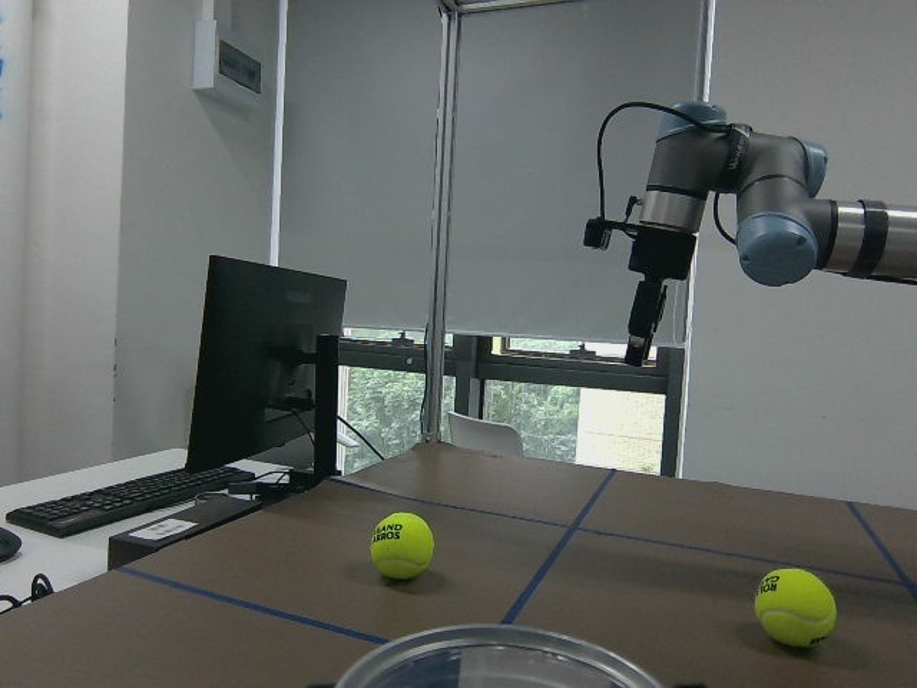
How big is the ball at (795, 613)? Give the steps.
Real size ~ 6.7 cm
Edge pixels: (795, 569), (795, 647)
Size in the image = 647 - 569 = 78 px
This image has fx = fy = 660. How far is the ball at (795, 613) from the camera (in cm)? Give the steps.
Distance from the camera = focal length * real size / size in the image = 660 * 6.7 / 78 = 56.7 cm
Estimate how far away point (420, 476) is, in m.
1.121
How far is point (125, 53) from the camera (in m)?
2.077
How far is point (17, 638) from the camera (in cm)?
53.6
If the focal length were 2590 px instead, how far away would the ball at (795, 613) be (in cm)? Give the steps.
Distance from the camera = focal length * real size / size in the image = 2590 * 6.7 / 78 = 222.5 cm
